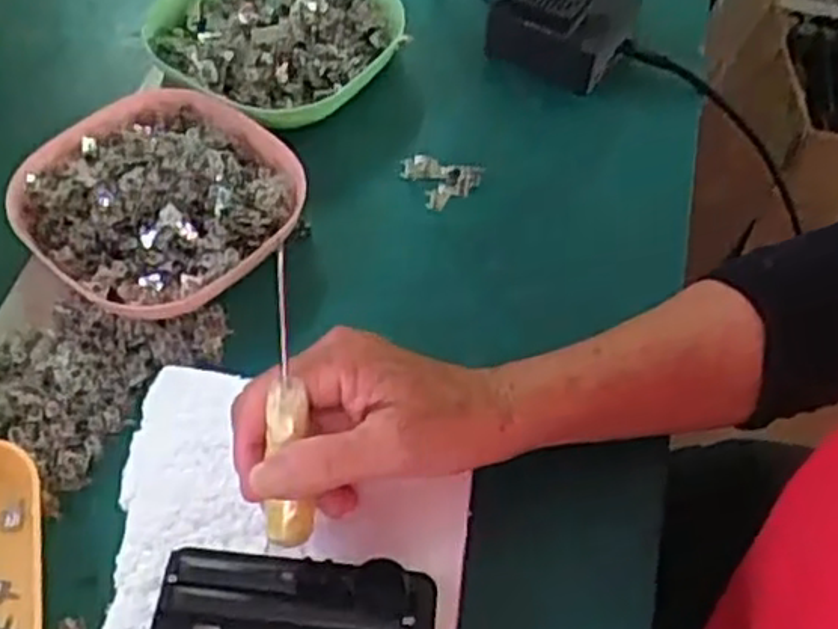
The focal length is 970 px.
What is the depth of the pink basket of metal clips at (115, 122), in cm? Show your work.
Endpoints: (63, 283), (256, 121)
Actual size: about 13.5 cm
Size in pixels = sqrt((256 - 63)^2 + (283 - 121)^2) = 252 px
Depth = focal length * actual size / size in pixels = 970 * 13.5 / 252 = 52.0 cm
